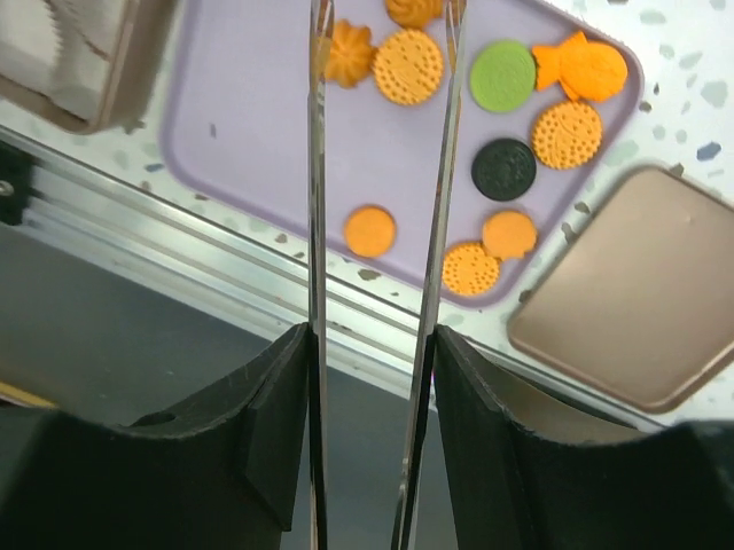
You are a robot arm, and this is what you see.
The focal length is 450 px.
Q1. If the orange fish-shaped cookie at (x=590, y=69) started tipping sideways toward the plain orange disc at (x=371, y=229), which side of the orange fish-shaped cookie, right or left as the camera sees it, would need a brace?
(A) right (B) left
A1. B

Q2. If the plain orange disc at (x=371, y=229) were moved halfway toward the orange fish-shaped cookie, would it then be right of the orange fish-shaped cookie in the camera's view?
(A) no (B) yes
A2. A

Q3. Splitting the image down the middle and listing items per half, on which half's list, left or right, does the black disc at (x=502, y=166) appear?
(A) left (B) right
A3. B

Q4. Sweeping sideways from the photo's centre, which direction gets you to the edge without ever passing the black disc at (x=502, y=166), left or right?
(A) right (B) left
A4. B

